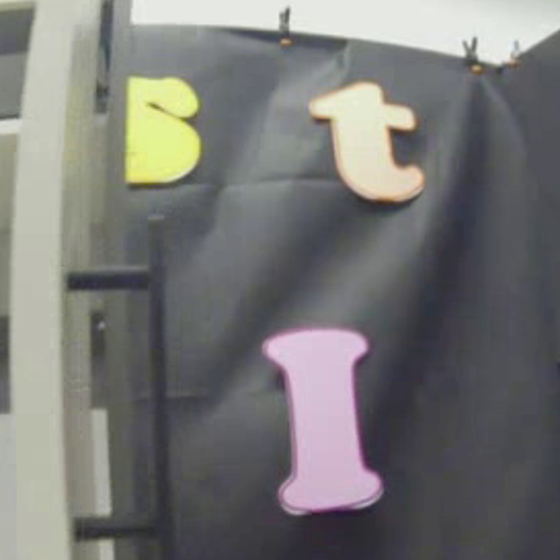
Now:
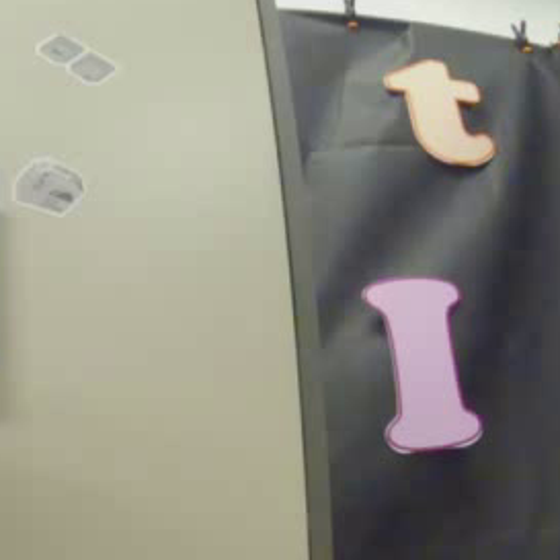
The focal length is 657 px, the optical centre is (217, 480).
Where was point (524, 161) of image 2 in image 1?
[457, 193]
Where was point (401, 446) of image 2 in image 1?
[293, 507]
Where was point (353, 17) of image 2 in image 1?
[287, 34]
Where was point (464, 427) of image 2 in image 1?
[364, 487]
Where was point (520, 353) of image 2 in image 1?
[432, 404]
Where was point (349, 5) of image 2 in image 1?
[284, 20]
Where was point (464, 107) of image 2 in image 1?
[396, 135]
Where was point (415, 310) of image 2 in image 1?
[318, 364]
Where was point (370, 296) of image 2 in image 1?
[271, 348]
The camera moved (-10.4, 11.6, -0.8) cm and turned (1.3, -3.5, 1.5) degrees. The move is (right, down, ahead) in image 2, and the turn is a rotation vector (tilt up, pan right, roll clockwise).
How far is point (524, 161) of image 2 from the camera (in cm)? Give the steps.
Same point in image 1: (457, 193)
Lens distortion: too large to triangulate
Depth by eye ≈ 95.9 cm
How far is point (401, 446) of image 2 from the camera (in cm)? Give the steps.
Same point in image 1: (293, 507)
Lens distortion: too large to triangulate
Depth by eye ≈ 96.6 cm
